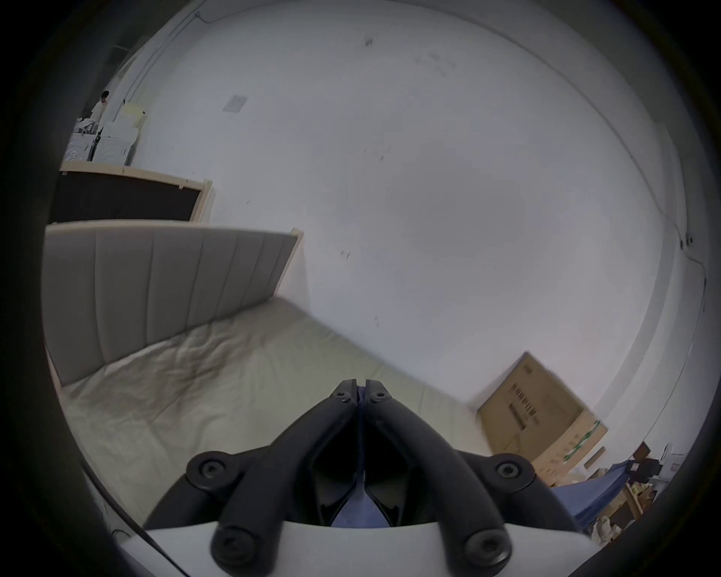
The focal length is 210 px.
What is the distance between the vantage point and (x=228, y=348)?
2.046 feet

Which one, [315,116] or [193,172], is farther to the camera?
[193,172]

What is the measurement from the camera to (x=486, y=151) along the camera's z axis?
87.9 centimetres

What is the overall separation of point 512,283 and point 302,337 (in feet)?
3.725

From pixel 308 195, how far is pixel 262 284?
54.9cm

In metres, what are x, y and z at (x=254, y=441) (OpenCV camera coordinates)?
(-0.267, 0.380, 0.398)

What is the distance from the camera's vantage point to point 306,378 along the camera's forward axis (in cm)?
72.8

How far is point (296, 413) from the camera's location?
0.557 m

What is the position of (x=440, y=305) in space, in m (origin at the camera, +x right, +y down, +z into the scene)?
(0.422, 0.085, 1.079)

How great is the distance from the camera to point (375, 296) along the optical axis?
1131mm

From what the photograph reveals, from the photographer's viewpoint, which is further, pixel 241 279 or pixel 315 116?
pixel 315 116

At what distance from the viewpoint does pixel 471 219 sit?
973mm

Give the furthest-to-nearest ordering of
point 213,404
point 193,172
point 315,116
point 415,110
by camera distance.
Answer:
point 193,172, point 315,116, point 415,110, point 213,404

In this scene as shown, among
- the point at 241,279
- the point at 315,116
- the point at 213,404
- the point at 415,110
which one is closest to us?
the point at 213,404

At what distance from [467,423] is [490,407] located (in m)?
0.248

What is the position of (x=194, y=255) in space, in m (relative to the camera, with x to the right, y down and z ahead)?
(-0.467, -0.094, 0.475)

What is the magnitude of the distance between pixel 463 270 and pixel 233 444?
117.1 cm

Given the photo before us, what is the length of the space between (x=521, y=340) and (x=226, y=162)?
2.255 m

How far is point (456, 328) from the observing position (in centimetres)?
108.4

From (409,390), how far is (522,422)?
0.666m

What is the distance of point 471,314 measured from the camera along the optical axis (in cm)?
105.6

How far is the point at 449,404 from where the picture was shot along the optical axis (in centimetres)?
105.4

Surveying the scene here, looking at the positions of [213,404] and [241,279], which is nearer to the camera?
[213,404]
